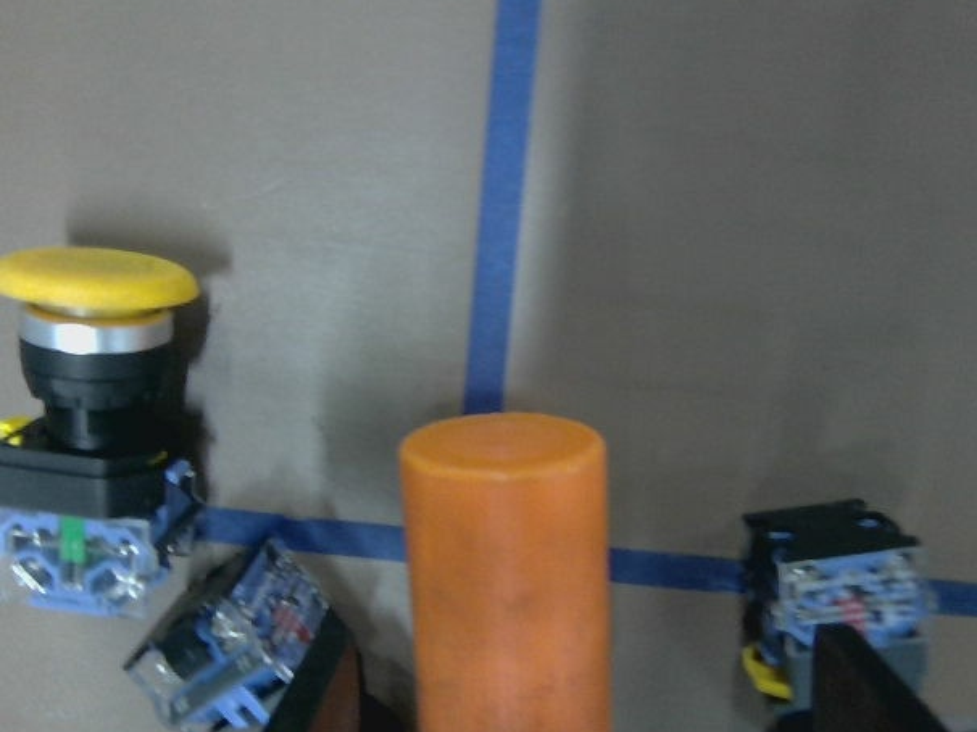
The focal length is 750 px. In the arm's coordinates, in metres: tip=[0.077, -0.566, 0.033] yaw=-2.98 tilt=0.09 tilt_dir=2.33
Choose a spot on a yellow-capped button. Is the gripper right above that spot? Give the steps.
Yellow-capped button: pixel (76, 281)
Where the gripper would land: (578, 645)
Gap right in the image ≈ -0.099 m
Gap up in the image ≈ 0.080 m
Image right, in the arm's axes = (cos(yaw), sin(yaw)) = (cos(-2.98), sin(-2.98)) = (-0.987, -0.161)
Image up, in the arm's axes = (-sin(yaw), cos(yaw)) = (0.161, -0.987)
Move = gap right × image right + gap up × image up = -0.099 × (-0.987, -0.161) + 0.080 × (0.161, -0.987) = (0.111, -0.063) m
New position = tip + move = (0.077, -0.566) + (0.111, -0.063) = (0.188, -0.629) m
Length of the move = √(0.111² + (-0.063)²) = 0.128 m
Lined up (within 0.02 m)? 0.128 ≥ 0.02, so no
